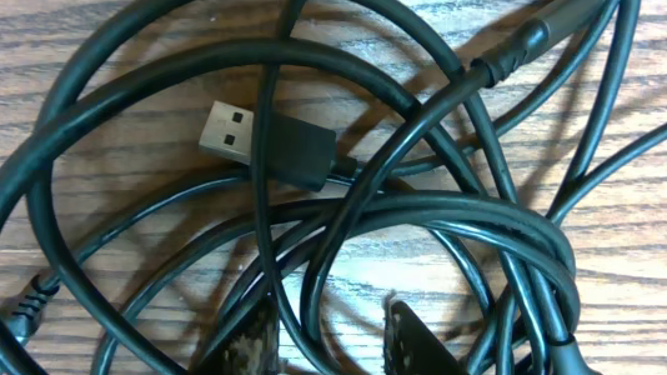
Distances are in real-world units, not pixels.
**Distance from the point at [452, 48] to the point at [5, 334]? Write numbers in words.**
One hundred twenty-three millimetres.

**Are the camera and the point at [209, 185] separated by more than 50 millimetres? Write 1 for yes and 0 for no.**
1

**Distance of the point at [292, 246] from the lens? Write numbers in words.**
One hundred three millimetres.

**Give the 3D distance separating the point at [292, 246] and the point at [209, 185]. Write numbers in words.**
Twenty-six millimetres.

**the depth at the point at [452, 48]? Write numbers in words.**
One hundred millimetres.

